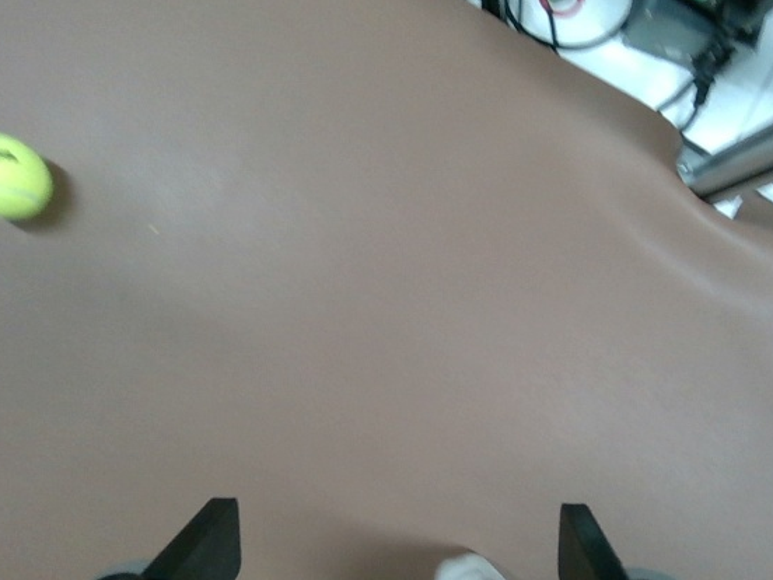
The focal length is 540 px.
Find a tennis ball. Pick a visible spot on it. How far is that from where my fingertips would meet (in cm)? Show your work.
Where the fingertips would meet: at (400, 533), depth ≈ 16.4 cm
Tennis ball: at (17, 185), depth ≈ 45.2 cm
Ahead = object depth - fingertip depth = 45.2 - 16.4 = 28.8 cm
Right of the fingertips ≈ -34.0 cm
Down from the fingertips ≈ -18.2 cm
Straight-line distance = √(ahead² + right² + down²) = √(28.8² + (-34.0)² + (-18.2)²) = 48.1 cm
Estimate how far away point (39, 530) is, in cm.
50.0
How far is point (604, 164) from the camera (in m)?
0.552
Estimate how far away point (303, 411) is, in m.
0.524
